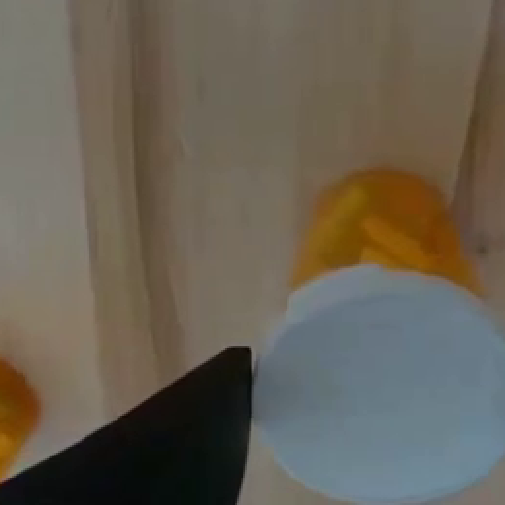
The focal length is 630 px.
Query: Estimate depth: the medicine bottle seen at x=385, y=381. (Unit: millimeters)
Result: 101 mm
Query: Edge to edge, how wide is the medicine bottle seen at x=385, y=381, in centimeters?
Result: 3.9 cm
